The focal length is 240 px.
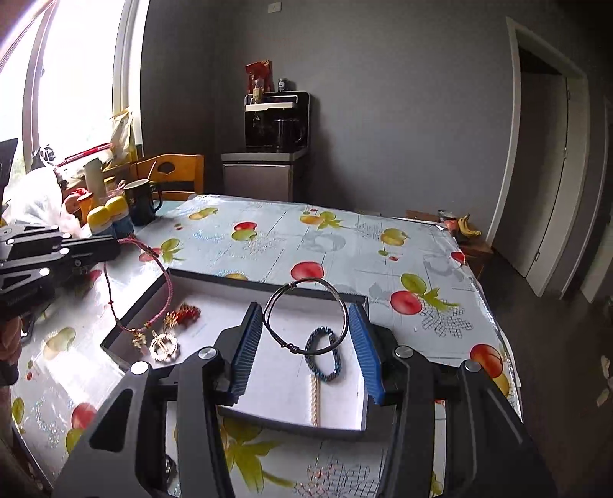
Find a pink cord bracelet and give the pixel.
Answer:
[161, 276]

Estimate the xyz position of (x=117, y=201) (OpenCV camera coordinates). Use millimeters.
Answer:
(-440, -119, 421)

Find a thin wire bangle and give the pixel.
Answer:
(307, 316)

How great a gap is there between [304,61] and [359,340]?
4.921 feet

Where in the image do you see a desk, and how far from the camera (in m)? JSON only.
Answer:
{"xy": [345, 238], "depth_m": 0.493}

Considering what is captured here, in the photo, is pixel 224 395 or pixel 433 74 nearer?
pixel 224 395

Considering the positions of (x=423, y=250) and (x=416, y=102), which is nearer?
(x=423, y=250)

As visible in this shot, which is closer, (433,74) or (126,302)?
(126,302)

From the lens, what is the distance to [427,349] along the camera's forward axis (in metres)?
0.249

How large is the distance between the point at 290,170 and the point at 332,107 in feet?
1.658

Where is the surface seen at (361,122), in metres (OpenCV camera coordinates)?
(0.327, -0.739, 1.175)

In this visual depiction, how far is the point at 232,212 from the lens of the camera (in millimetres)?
603

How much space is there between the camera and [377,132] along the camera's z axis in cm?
118.2

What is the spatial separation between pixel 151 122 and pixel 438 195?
5.553 ft

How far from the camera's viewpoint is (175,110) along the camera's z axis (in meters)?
1.029

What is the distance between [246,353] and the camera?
0.282 feet

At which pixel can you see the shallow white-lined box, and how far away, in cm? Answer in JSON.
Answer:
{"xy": [268, 383], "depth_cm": 21.6}

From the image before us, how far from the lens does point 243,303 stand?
316mm

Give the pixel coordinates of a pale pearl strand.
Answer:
(315,398)

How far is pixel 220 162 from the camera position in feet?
5.152

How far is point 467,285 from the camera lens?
1.157 ft

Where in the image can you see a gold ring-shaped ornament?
(164,347)

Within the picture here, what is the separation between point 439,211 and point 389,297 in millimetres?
1127
